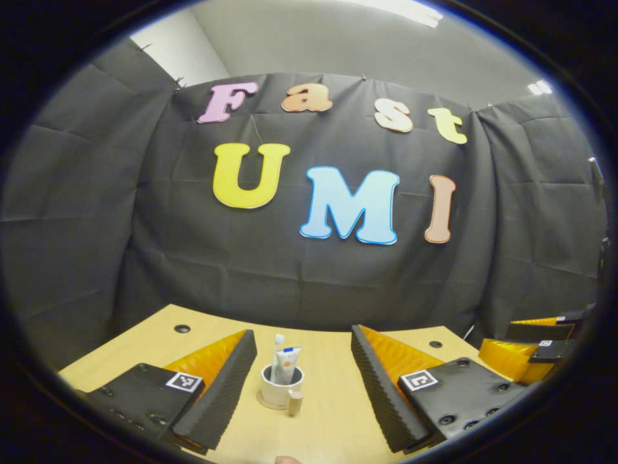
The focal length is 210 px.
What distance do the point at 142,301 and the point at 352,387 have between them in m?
1.134

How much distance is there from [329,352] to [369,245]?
0.495 metres

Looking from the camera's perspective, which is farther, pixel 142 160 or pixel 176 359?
pixel 142 160

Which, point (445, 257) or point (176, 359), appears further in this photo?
point (445, 257)

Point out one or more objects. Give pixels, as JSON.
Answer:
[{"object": "toothpaste tube", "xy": [288, 363]}, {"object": "tan desktop", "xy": [330, 425]}, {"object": "round wooden coaster", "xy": [264, 403]}]

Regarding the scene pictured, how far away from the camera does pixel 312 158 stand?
840mm

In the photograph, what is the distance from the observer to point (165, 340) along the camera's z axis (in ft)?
1.333

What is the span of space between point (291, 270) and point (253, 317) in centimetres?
30.4

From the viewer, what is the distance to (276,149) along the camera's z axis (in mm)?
837

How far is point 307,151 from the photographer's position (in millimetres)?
841

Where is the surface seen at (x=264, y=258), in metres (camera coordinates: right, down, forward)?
(-0.184, 0.122, 0.826)

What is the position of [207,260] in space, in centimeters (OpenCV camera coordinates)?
(-44.7, 14.2, 82.2)

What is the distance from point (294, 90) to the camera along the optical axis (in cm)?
84.4

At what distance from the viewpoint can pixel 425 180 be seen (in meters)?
0.815

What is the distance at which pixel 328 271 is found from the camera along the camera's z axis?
82.3 centimetres

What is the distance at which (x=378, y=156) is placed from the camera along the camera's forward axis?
838 millimetres

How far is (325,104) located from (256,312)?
116.7cm

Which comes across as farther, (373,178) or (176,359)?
(373,178)
